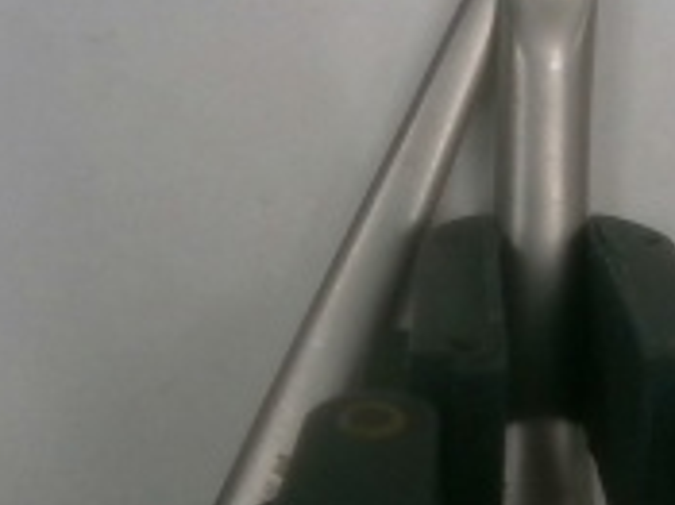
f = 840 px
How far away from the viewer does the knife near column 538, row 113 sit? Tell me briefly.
Depth: 3.4 in.
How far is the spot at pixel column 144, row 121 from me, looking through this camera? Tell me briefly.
About 4.4 in.
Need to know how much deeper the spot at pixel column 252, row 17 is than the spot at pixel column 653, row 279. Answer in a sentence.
The gap is 1.3 in.
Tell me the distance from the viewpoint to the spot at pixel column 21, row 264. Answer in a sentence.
I'd say 4.5 in.
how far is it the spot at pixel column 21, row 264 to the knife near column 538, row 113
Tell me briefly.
Around 2.7 in, point to point.
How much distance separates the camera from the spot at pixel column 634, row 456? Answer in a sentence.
The camera is 2.6 in from the spot at pixel column 634, row 456.
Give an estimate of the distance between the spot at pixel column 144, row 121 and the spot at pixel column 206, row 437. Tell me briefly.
Roughly 1.6 in in a straight line.
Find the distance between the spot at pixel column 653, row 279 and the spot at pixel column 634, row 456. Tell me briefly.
~0.7 in
